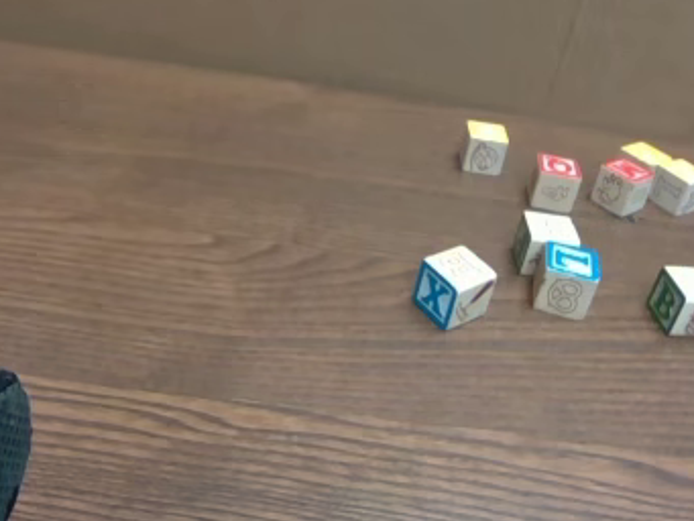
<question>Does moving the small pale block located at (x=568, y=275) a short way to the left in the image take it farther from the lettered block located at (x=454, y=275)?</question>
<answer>no</answer>
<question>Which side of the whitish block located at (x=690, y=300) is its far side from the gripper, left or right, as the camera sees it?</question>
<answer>right</answer>
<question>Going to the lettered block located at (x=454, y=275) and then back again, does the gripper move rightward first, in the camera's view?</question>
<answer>yes</answer>
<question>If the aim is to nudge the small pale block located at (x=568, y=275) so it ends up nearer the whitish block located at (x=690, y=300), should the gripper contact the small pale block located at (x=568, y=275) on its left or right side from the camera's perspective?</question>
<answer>left</answer>
